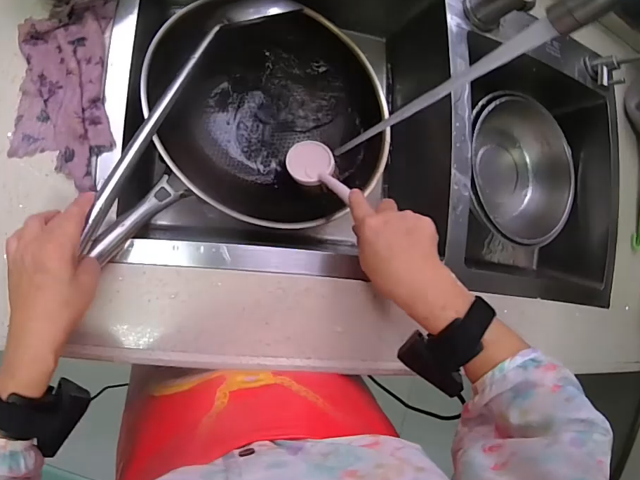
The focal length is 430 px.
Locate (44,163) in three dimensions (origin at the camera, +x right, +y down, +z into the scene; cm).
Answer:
(-26.7, -8.7, 36.4)

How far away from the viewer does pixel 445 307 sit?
0.35m

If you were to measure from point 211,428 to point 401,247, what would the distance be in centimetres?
22.2

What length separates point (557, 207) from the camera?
62.0cm

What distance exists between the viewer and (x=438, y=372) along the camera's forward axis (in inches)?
14.96

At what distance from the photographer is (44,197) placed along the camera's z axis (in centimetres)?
36.6

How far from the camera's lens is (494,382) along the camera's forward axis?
1.048 ft

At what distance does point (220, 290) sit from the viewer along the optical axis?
0.42 m

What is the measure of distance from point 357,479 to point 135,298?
28.6 cm

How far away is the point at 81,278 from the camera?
0.30m

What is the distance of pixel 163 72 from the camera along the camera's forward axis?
1.441 feet

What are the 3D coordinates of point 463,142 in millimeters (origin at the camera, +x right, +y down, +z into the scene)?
(174, -118, 485)

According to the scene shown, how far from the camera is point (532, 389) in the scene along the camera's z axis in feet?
0.98

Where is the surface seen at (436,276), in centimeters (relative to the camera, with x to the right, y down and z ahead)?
(10.2, 2.8, 36.6)
